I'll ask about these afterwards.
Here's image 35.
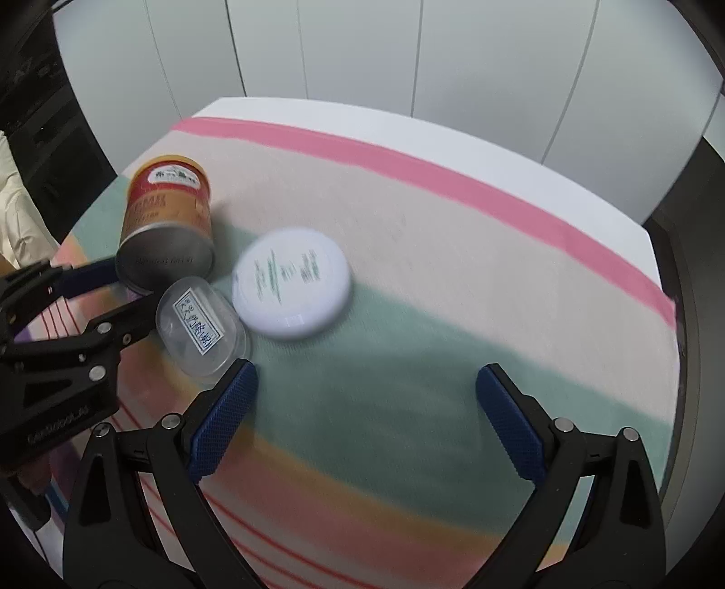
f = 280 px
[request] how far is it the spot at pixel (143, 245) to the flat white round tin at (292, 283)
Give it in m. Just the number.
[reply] 0.069
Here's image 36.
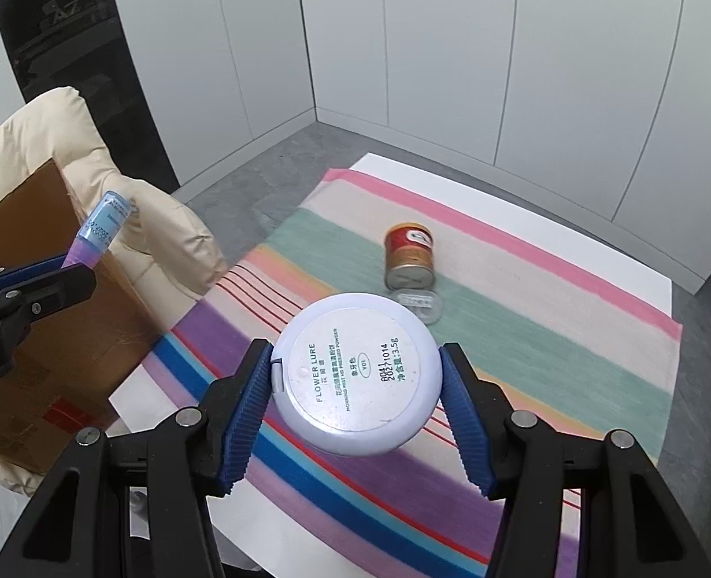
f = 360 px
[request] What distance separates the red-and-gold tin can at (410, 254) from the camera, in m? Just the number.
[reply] 0.366
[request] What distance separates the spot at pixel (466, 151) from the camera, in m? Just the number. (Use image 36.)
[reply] 1.186
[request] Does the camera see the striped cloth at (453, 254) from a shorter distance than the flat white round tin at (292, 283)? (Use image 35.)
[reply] nope
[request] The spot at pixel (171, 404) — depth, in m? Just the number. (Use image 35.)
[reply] 0.100
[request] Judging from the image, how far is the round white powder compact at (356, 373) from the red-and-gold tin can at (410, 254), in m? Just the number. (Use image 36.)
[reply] 0.272
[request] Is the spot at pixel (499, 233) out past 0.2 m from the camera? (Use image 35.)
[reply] nope
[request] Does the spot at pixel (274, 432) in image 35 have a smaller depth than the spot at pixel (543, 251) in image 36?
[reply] yep
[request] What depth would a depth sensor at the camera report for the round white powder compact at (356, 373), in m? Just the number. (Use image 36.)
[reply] 0.107
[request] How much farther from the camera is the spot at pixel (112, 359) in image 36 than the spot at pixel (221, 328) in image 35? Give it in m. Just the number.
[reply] 0.223
